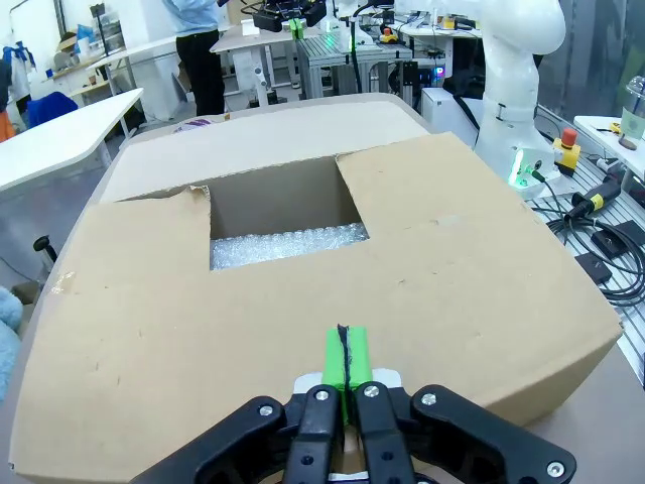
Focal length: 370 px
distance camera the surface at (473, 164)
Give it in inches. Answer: 11.2 inches.
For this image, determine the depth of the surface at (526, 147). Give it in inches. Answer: 24.5 inches.
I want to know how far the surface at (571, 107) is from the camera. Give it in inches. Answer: 107.4 inches.
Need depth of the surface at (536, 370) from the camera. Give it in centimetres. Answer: 14.8 centimetres.
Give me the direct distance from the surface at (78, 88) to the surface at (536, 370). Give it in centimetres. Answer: 452.4 centimetres.
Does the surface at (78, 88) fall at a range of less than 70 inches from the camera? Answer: No.
